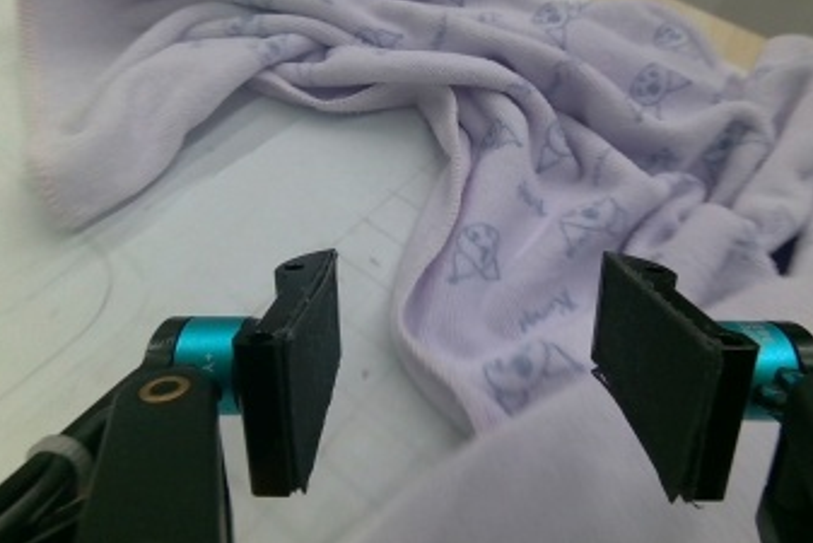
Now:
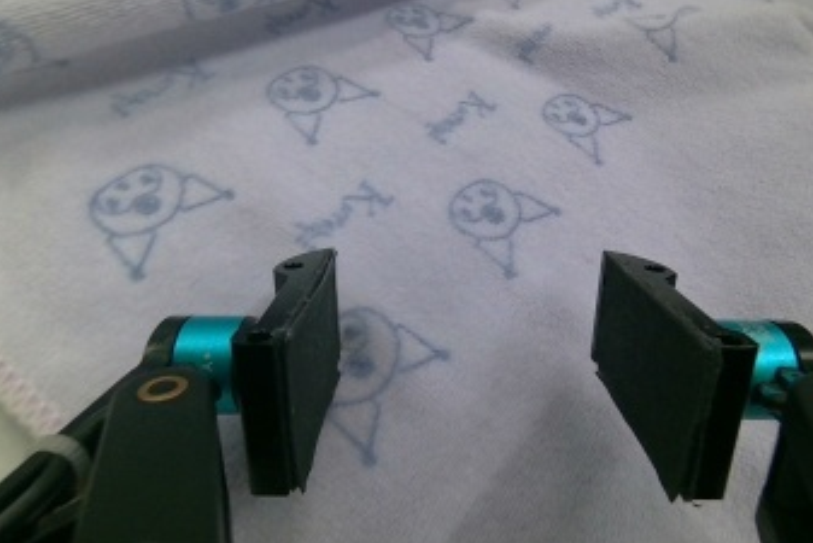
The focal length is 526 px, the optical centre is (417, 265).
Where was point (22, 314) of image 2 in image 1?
out of view
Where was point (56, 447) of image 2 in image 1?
on the gripper
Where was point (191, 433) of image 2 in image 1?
on the gripper
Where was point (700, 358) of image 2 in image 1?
on the gripper
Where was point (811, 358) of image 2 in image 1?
on the gripper
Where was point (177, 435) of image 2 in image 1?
on the gripper
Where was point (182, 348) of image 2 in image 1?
on the gripper
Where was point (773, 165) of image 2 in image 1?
out of view
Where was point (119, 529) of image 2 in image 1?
on the gripper
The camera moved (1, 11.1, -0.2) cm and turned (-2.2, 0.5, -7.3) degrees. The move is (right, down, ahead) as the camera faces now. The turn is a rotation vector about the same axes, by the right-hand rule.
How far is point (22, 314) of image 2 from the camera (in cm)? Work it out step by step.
In image 1: out of view, so can't triangulate
Depth ≈ 9.7 cm
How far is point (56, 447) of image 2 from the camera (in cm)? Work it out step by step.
In image 1: it moves with the camera, so can't triangulate
Depth ≈ 6.5 cm
